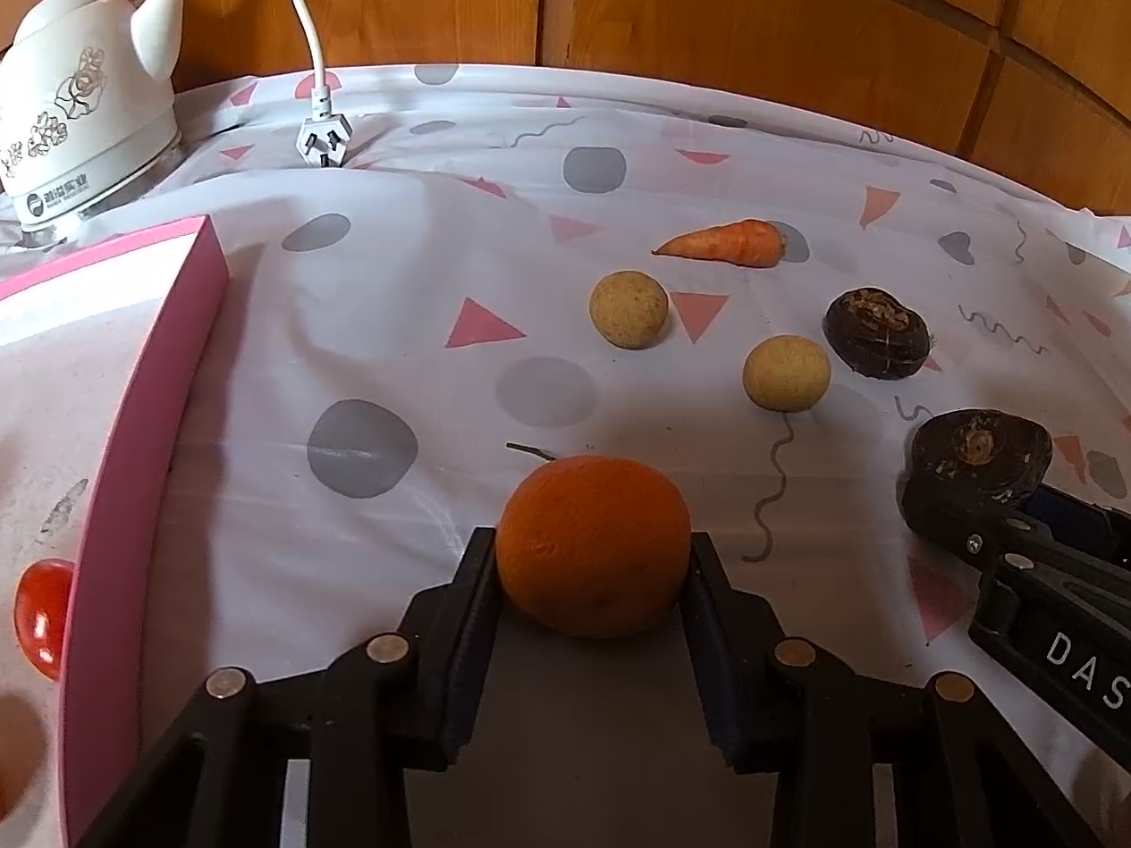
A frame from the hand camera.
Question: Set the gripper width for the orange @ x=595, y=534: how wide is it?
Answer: Around 38 millimetres.

